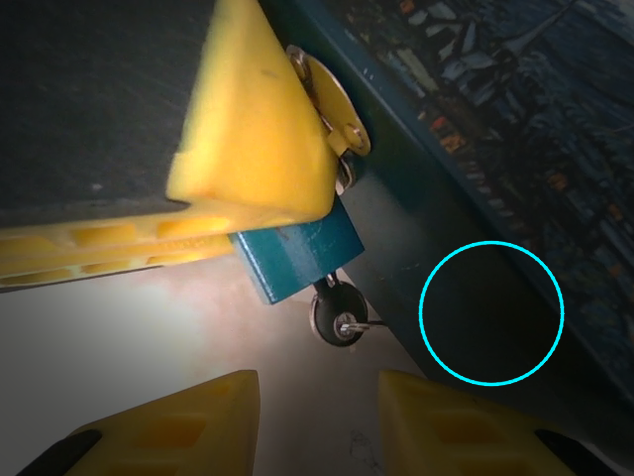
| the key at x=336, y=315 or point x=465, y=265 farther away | The key at x=336, y=315 |
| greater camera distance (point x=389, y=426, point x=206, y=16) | Point x=389, y=426 |
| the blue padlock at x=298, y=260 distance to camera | 3 inches |
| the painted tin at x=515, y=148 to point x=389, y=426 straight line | 2 inches |
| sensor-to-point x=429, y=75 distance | 3 inches |
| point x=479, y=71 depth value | 3 inches |
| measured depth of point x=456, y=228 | 3 inches |
